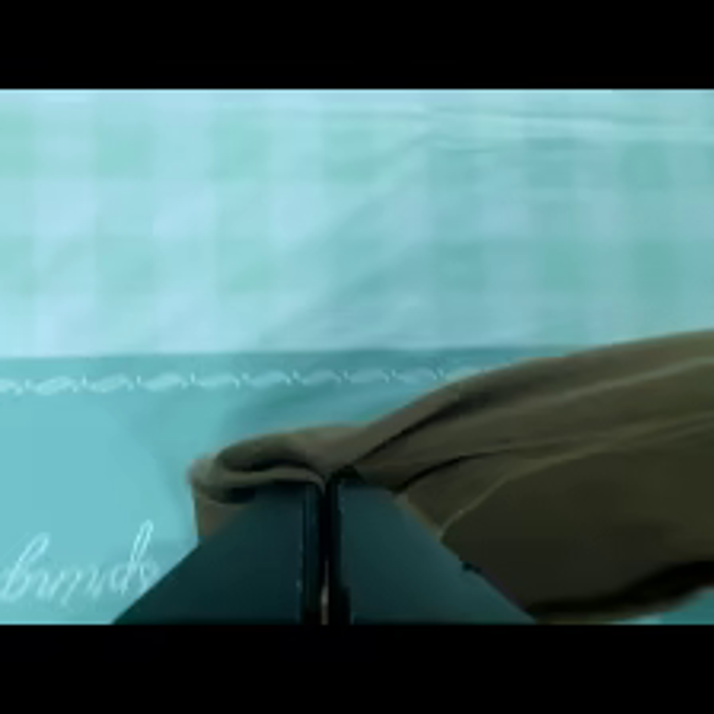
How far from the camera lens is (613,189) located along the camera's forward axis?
0.590 meters

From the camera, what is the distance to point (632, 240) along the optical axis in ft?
1.928

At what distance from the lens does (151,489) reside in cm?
50.4

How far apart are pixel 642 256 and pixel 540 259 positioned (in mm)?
84

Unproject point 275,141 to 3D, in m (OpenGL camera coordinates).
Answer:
(-0.041, 0.163, -0.548)

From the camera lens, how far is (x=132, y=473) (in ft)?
1.649

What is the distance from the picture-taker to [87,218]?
1.696ft

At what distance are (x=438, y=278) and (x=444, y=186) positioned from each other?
2.78 inches

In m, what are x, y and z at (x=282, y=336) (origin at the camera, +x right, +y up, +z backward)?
(-0.035, 0.023, -0.530)

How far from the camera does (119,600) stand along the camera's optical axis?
1.618 feet

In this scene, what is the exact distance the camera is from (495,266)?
0.565 m

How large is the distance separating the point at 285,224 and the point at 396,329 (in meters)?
0.108

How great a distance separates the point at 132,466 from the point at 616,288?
1.237 feet

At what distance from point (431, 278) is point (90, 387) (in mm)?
249

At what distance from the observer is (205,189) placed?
21.03 inches

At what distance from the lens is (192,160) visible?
1.753ft

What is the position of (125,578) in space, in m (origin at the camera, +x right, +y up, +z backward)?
(-0.134, -0.135, -0.495)

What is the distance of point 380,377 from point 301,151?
0.173m
